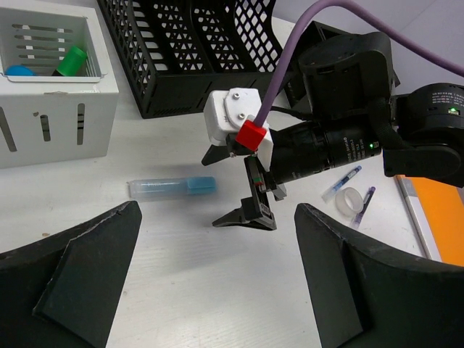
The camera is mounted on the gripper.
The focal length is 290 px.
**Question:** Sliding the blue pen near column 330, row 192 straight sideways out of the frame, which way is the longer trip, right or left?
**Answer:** Left.

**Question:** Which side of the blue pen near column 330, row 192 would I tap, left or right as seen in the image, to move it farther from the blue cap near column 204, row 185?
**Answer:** Left.

